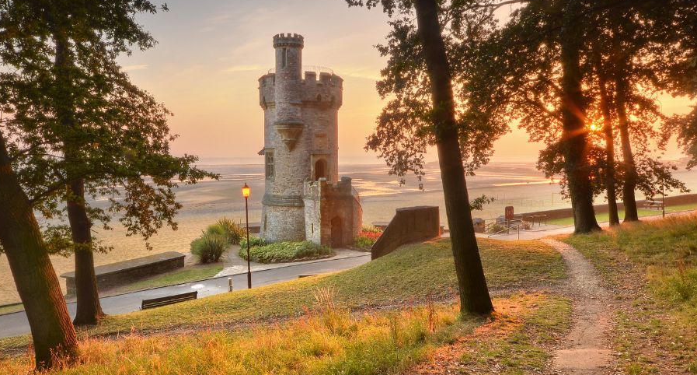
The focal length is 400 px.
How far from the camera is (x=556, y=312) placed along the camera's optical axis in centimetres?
735

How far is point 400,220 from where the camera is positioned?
17397 mm

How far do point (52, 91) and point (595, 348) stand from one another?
33.0 ft

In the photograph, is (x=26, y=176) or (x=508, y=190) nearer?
(x=26, y=176)

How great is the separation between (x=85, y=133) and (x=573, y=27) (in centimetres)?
1039

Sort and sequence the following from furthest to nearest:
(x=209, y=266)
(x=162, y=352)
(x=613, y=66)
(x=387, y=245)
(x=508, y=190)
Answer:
(x=508, y=190)
(x=209, y=266)
(x=387, y=245)
(x=613, y=66)
(x=162, y=352)

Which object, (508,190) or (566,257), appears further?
(508,190)

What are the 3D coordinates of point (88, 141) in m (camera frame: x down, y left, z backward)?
(-0.96, 5.46, -8.18)

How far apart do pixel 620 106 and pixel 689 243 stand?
556 centimetres

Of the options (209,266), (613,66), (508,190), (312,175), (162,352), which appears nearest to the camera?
(162,352)

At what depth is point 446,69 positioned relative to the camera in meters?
7.05

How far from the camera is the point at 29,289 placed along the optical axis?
6650 millimetres

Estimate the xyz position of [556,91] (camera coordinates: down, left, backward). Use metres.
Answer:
(-3.22, -6.91, -13.49)

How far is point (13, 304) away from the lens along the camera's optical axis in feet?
60.0

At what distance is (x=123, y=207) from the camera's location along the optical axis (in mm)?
9974

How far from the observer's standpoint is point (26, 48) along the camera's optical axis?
7.40 meters

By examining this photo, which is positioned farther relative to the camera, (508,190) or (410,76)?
(508,190)

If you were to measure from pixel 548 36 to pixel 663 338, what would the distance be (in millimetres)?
6453

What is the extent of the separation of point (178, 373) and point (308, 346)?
1.75 m

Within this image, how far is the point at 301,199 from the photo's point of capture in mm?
30188

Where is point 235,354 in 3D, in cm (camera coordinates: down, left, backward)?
(232, 160, -571)

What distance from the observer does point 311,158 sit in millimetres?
30209

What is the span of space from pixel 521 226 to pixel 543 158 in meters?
13.7
